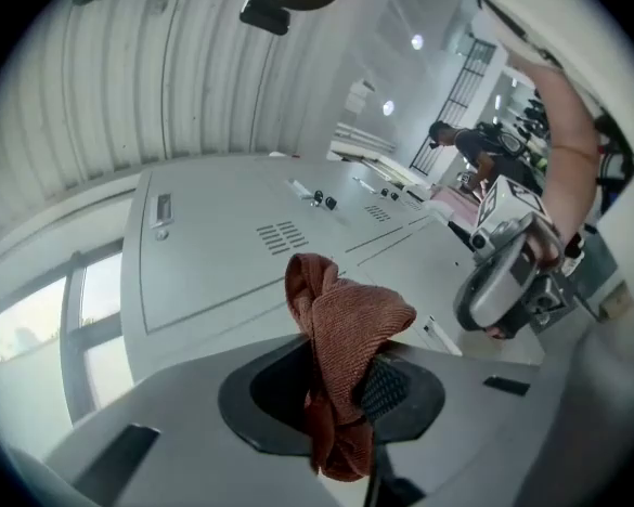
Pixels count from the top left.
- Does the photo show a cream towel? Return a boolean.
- false
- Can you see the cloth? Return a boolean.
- true
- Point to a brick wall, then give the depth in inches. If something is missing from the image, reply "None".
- None
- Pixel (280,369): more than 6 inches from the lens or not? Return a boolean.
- false
